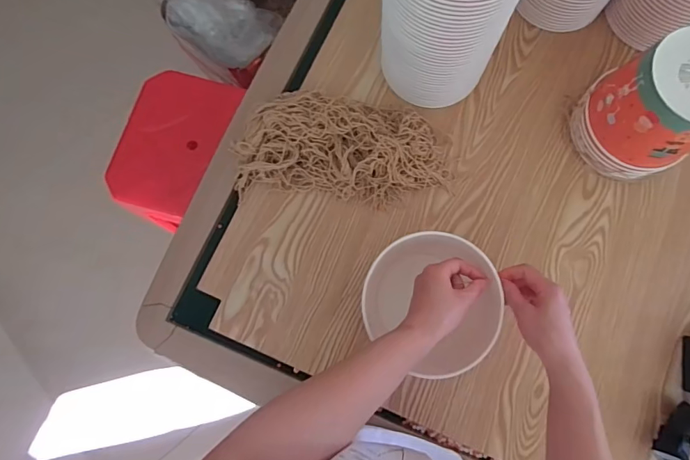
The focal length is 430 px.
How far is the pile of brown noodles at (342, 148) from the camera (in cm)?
63.6
